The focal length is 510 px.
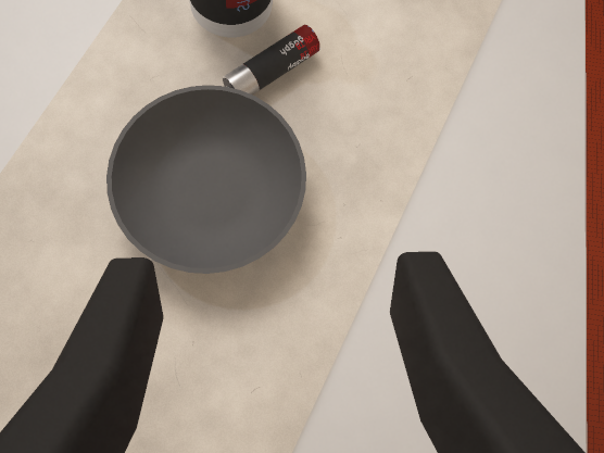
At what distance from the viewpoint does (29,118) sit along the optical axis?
342mm

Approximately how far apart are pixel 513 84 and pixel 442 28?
0.07 metres

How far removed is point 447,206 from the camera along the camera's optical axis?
354mm

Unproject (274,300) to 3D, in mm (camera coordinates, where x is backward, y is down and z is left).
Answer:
(-327, 47, 18)

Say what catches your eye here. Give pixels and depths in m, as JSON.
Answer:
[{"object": "battery", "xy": [274, 61], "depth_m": 0.344}, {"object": "bowl", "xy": [206, 179], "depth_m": 0.337}]

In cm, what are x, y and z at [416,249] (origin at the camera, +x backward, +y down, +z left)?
(-34.5, 1.5, -7.6)

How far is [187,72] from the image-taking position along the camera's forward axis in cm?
35.9

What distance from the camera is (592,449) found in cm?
94.2

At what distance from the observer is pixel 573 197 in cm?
36.4

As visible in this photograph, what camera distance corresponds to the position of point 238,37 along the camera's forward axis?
369mm

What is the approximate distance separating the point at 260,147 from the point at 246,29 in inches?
3.63

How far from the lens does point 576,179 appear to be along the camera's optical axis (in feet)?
1.20

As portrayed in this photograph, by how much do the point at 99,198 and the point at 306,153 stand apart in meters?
0.14

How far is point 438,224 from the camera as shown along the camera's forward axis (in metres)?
0.35

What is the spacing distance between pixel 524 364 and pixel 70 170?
1.050ft
